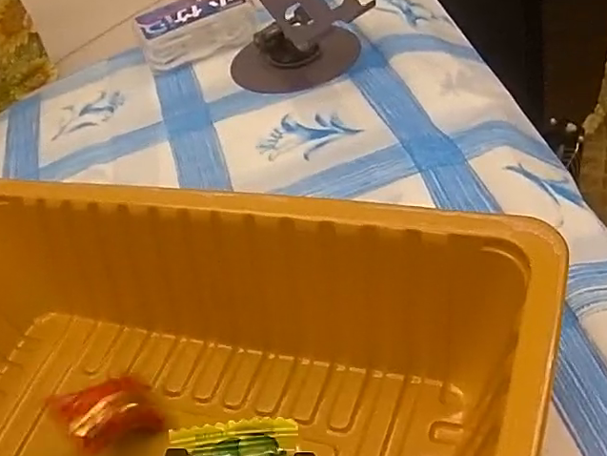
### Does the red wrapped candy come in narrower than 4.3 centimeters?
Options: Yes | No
Yes

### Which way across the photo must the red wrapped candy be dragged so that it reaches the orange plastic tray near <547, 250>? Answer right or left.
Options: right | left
right

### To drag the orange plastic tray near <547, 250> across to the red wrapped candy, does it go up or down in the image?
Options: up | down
down

